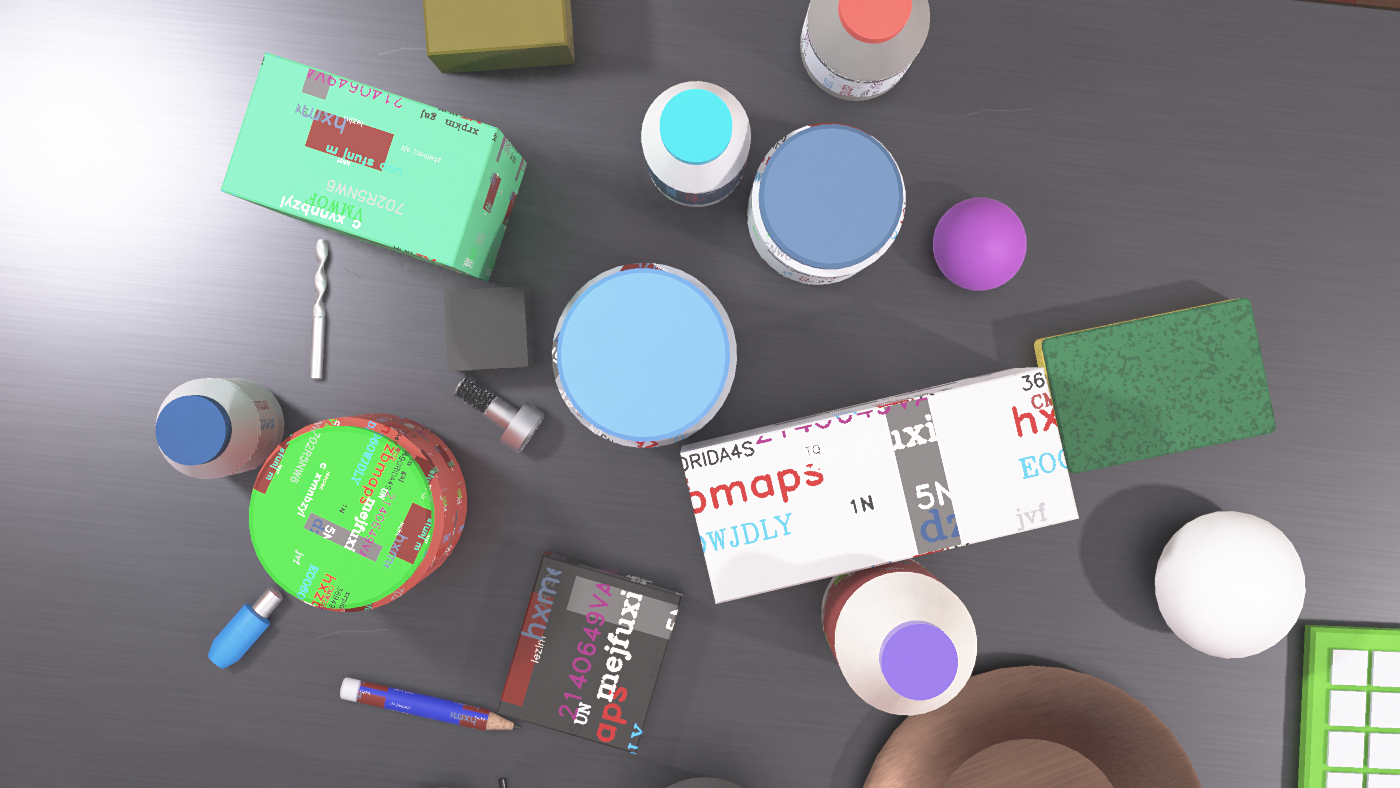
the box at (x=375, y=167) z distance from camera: 89.9 cm.
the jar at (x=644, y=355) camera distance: 95.3 cm.
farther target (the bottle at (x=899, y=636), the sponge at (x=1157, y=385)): The sponge.
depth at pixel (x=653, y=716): 105.5 cm.
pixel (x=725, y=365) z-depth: 95.4 cm.
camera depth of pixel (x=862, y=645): 91.2 cm.
